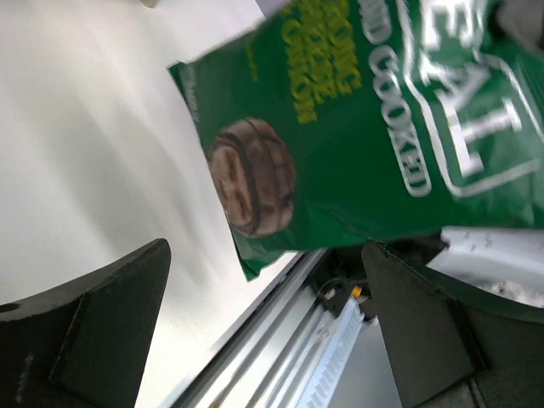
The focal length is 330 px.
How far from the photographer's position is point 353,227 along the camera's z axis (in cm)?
19.2

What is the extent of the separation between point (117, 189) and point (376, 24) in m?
0.24

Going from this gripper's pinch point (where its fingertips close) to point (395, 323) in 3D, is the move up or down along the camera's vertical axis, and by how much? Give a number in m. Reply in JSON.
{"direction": "down", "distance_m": 0.021}

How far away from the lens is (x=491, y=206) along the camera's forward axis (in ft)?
0.52

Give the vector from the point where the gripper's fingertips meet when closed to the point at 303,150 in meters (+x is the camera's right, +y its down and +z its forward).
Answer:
(0.020, -0.052, 0.045)

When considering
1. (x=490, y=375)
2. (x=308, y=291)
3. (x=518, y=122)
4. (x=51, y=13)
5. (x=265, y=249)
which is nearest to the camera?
(x=490, y=375)

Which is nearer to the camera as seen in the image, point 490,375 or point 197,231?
point 490,375

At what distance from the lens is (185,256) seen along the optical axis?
32.0 centimetres

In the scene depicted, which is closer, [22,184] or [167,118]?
[22,184]

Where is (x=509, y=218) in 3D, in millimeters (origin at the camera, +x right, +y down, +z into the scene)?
(114, 6, 158)

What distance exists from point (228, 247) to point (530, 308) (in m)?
0.31

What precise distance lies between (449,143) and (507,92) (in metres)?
0.04

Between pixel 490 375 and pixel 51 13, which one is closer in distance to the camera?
pixel 490 375

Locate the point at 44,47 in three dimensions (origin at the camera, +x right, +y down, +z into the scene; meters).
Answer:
(-0.205, -0.144, 0.294)

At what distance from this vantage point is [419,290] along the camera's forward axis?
0.317ft

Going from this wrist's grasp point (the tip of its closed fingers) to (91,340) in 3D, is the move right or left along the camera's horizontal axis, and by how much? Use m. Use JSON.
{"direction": "left", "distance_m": 0.045}

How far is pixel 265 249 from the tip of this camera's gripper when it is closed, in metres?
0.08

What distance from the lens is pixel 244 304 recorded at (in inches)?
13.75

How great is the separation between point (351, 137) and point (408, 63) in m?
0.04

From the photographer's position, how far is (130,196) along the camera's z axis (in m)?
0.30

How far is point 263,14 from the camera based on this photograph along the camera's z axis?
2.211 feet

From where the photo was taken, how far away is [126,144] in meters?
0.32

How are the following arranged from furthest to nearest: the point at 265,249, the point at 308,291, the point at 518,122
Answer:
the point at 308,291
the point at 265,249
the point at 518,122

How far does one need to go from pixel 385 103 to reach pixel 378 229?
0.07 m

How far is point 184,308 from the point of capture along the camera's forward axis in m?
0.30

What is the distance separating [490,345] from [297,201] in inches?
5.75

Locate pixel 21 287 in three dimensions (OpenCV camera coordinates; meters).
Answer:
(-0.167, 0.053, 0.217)
